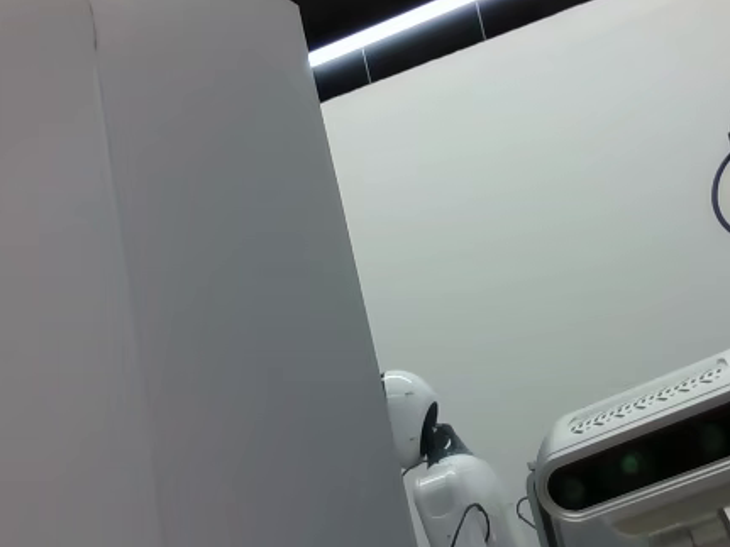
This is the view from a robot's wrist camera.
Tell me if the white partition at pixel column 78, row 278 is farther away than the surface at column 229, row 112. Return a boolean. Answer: false
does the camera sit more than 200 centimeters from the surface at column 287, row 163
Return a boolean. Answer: false
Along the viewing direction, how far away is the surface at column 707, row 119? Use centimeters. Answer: 265.0
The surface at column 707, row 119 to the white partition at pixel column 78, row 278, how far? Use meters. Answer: 2.159
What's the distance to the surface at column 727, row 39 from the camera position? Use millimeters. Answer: 2667
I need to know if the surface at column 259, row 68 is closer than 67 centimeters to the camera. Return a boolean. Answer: false
